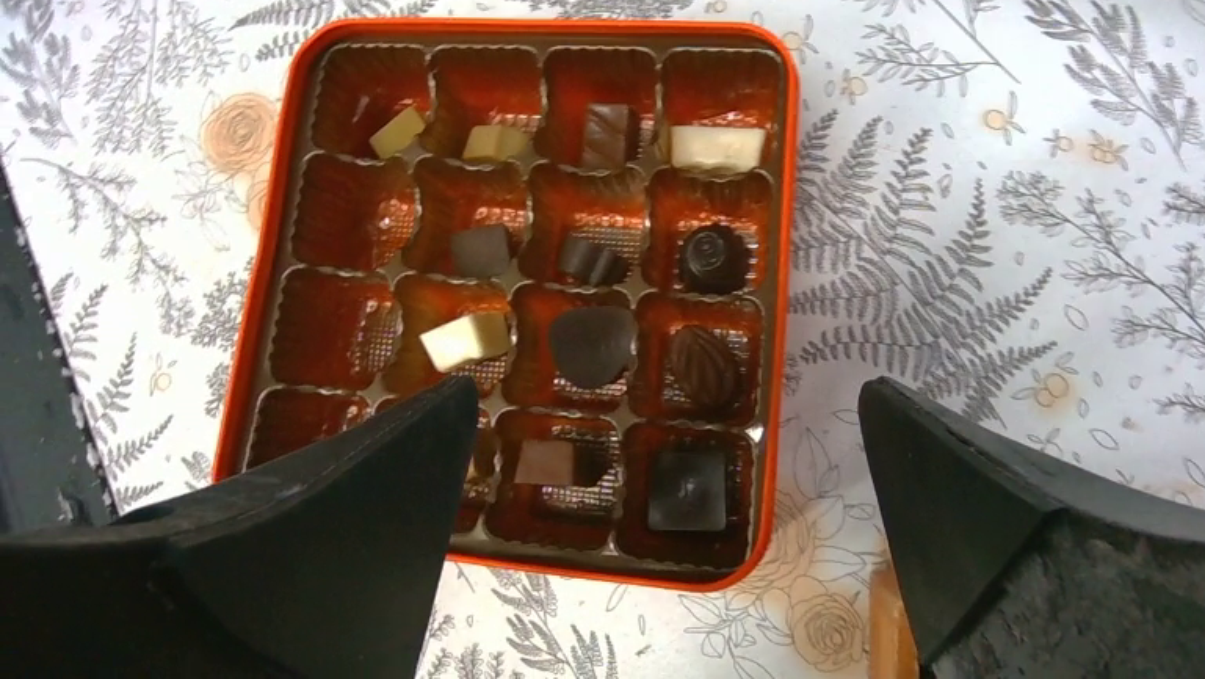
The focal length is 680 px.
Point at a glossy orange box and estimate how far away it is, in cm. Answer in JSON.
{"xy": [358, 286], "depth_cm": 26.3}
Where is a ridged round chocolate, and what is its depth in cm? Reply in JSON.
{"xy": [704, 364], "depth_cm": 24.9}
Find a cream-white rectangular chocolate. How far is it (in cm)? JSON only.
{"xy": [707, 149], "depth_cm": 25.3}
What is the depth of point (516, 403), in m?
0.229
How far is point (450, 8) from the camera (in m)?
0.309
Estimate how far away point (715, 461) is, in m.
0.239
